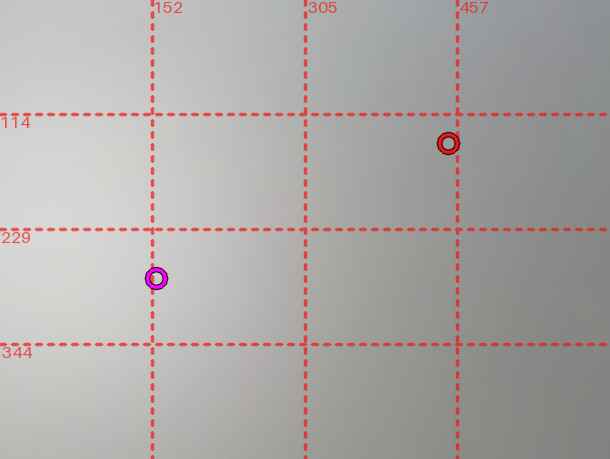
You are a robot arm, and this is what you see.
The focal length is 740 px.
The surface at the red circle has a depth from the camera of 48.2 cm.
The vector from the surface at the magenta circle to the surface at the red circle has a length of 21.8 cm.
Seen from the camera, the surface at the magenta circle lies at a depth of 52.5 cm.
